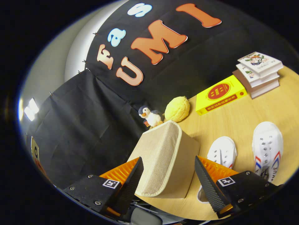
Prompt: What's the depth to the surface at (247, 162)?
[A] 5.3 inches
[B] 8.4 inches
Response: [A]

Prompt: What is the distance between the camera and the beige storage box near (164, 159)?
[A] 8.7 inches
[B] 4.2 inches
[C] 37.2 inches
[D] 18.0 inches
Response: [A]

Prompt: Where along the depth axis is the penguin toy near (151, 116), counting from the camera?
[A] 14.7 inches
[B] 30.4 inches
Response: [B]

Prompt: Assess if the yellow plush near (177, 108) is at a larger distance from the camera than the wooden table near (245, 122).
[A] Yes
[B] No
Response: [A]

